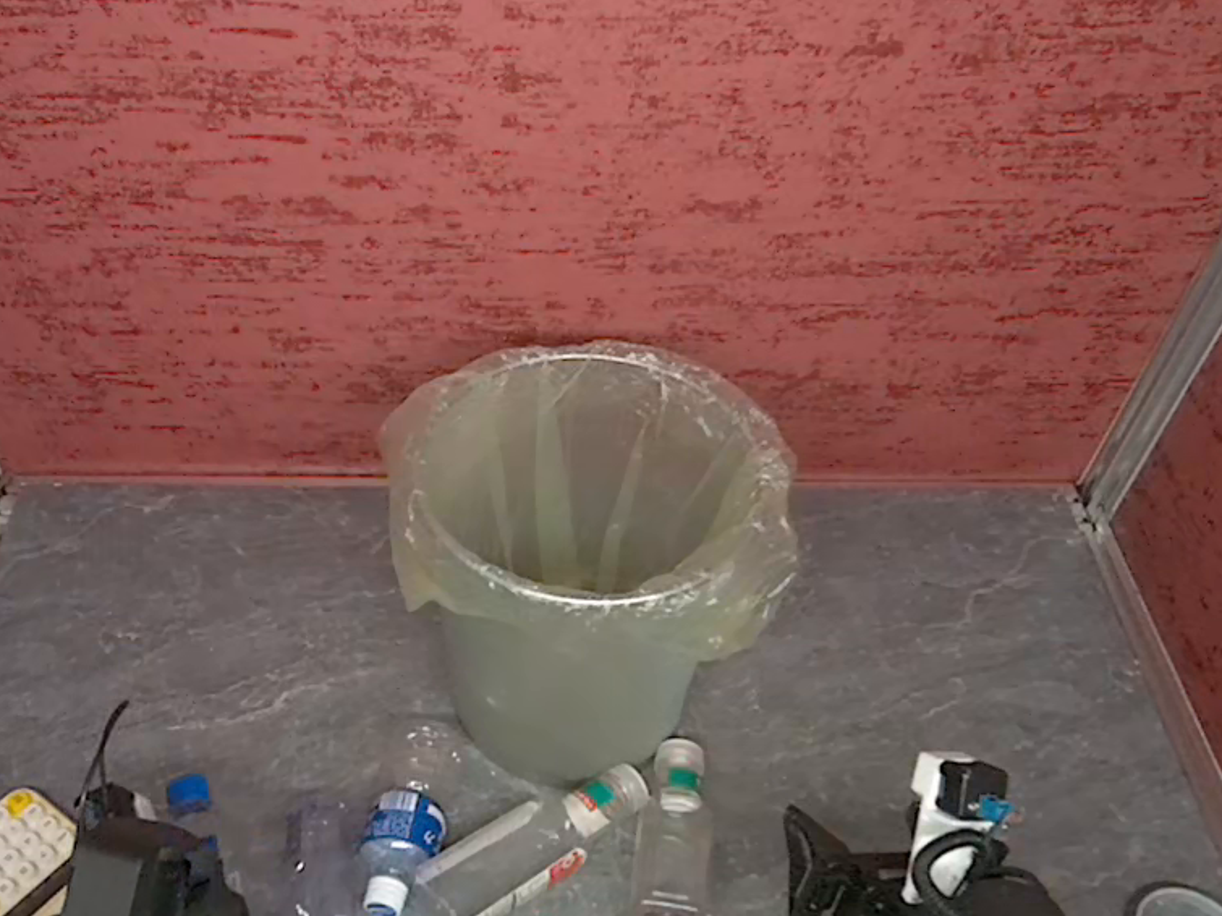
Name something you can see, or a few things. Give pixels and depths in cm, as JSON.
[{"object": "green cap slim bottle", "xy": [523, 843], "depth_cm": 96.7}, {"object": "clear green bin liner", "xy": [651, 486], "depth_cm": 97.9}]
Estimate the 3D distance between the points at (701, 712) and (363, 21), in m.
0.64
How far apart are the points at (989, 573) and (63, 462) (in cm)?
97.3
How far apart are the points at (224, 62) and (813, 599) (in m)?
0.71
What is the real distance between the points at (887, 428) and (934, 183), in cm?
28.5
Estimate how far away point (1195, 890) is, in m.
0.95
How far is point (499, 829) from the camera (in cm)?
94.5
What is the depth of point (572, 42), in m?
0.90
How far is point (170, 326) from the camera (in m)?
1.12
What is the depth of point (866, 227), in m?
1.02
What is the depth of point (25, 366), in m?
1.17
